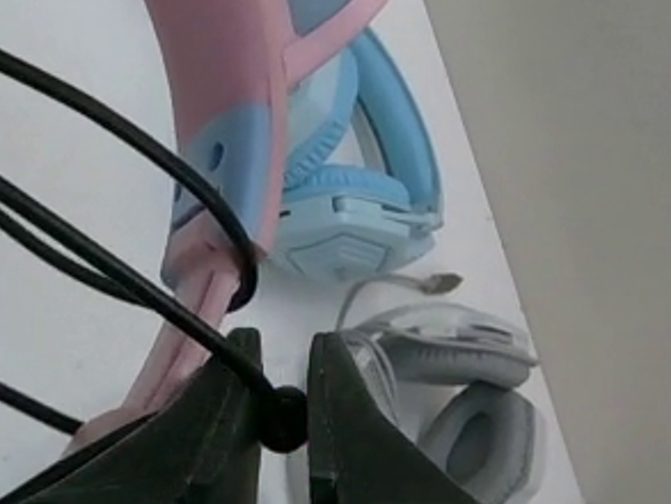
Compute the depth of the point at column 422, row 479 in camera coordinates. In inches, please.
3.4
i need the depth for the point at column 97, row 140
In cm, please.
49.4
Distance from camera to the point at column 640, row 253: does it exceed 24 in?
Yes.
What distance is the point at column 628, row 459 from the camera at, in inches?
35.0
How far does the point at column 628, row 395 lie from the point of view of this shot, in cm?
86.4
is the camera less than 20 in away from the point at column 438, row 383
No.
